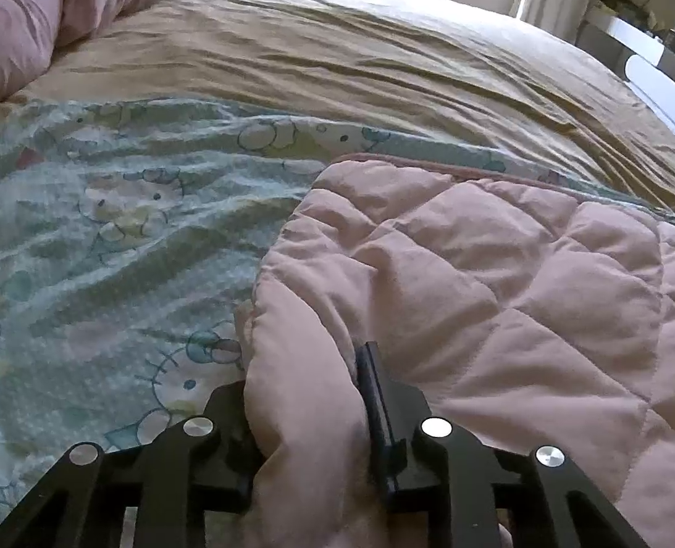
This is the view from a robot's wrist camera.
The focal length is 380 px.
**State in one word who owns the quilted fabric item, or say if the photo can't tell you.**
Unknown

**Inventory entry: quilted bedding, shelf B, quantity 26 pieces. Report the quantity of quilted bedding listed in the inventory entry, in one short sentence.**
The entry lists 26 pieces of quilted bedding.

**How much farther than the teal cartoon-print cover @ x=68, y=242 is the surface at x=391, y=72 from the camera?**
10 inches.

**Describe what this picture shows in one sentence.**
Black gripper jaws hold the edge of a pink quilted fabric item over a bed with a teal cartoon-print cover and a tan sheet.

**From this vantage point, how far off is the tan bedsheet @ x=346, y=45?**
21 inches.

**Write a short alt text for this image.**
A gripper pinching pink quilted fabric on a bed.

